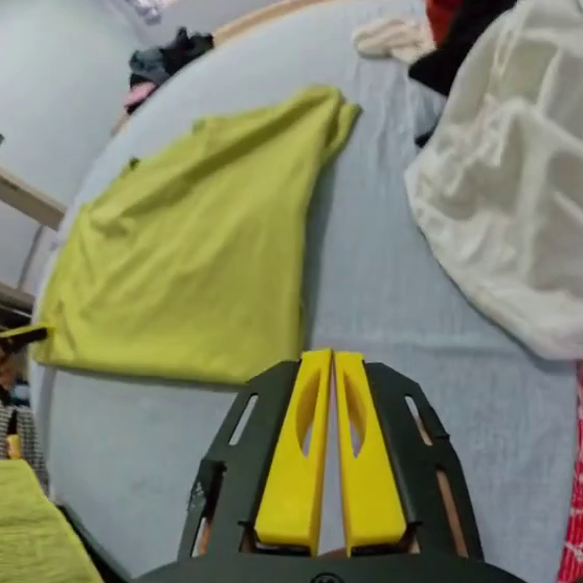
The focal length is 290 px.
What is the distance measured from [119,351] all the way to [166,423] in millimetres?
166

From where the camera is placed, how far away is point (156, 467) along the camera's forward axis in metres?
0.30

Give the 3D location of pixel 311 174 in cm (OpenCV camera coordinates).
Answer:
(2.0, -13.9, 33.9)

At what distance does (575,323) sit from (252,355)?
28.8 centimetres

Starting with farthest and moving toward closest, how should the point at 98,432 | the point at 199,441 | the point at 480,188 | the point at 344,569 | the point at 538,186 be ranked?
the point at 98,432 > the point at 199,441 > the point at 480,188 > the point at 538,186 > the point at 344,569

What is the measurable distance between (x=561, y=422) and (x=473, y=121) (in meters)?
0.27

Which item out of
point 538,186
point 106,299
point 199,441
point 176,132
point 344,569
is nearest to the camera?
point 344,569

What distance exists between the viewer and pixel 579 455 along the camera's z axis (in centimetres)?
12.8

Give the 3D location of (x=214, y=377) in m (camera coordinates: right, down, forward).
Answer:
(-0.087, 0.090, 0.307)

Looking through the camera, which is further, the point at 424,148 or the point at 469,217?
the point at 424,148

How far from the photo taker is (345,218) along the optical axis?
31.6 cm

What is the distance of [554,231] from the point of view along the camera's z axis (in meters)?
0.15

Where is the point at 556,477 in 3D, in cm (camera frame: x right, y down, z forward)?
(20.4, 13.1, 13.0)

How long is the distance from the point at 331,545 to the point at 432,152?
1.263ft

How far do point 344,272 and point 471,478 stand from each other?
8.63 inches

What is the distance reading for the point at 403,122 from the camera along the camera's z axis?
0.35 meters

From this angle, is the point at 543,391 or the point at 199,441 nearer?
the point at 543,391

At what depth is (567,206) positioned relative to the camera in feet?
0.44

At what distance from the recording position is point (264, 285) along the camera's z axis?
321 millimetres

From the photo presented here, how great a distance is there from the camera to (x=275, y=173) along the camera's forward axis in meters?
0.38

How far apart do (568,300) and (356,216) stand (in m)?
0.22

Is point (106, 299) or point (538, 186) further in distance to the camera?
point (106, 299)

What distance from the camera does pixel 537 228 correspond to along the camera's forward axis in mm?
164
